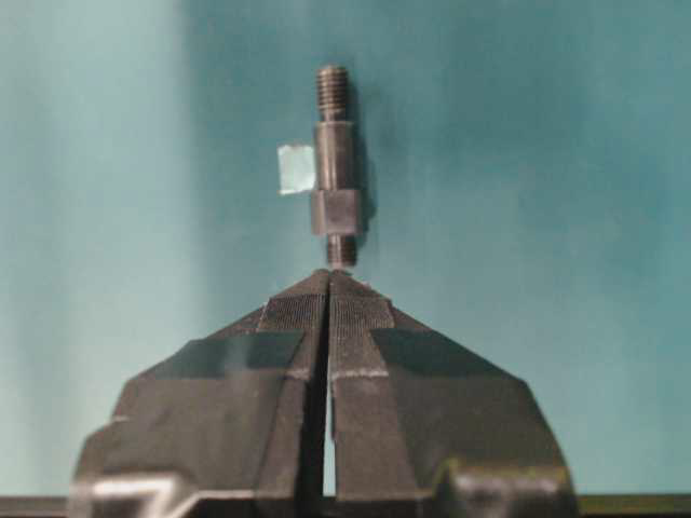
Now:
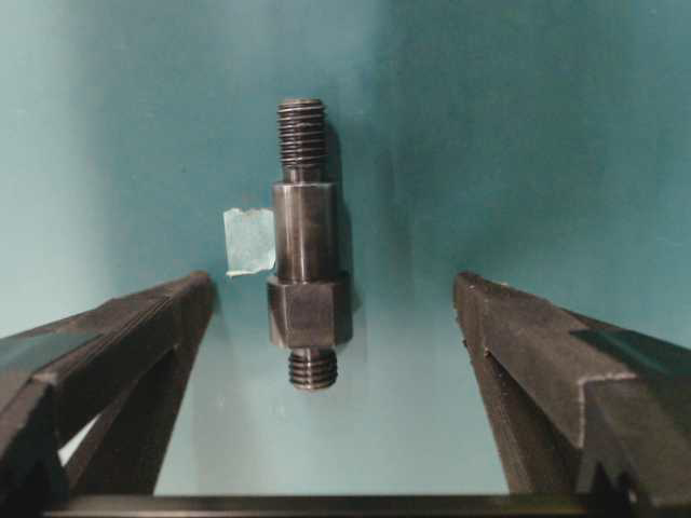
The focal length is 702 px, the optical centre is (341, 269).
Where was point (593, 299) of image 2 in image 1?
[542, 207]
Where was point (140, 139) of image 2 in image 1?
[221, 97]
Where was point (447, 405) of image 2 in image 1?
[439, 287]
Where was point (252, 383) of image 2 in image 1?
[298, 272]
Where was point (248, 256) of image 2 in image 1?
[295, 179]
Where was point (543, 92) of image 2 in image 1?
[499, 58]
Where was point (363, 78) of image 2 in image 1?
[373, 51]
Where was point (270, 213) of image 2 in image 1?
[310, 148]
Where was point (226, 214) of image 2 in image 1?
[280, 149]
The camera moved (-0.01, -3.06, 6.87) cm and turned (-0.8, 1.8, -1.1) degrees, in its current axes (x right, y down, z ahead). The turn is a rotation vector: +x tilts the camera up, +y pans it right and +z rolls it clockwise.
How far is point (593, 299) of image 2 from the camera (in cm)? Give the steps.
Match in image 1: (542, 207)
Lens distortion: small
With the camera's turn undone = (542, 207) rotated by (0.8, -1.8, 1.1) degrees = (520, 201)
Disparity in y = 201 - 299 = -98 px
Pixels from centre = 201 - 269 = -68 px
Depth = (focal length × move down - pixels from centre × move ahead) / disparity = (702 × (-3.06) - (-68) × 6.87) / (-98) = (-2148.12 - (-467.16)) / (-98) = -1680.96 / (-98) = 17.2 cm
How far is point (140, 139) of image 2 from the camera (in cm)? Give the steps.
Match in image 1: (221, 97)
Lens distortion: small
With the camera's turn undone = (221, 97) rotated by (0.8, -1.8, 1.1) degrees = (201, 83)
Disparity in x = 201 - 140 = 61 px
Pixels from centre = 201 - 341 = -140 px
Depth = (focal length × move right - pixels from centre × move ahead) / disparity = (702 × (-0.01) - (-140) × 6.87) / 61 = (-7.02 - (-961.8)) / 61 = 954.78 / 61 = 15.7 cm
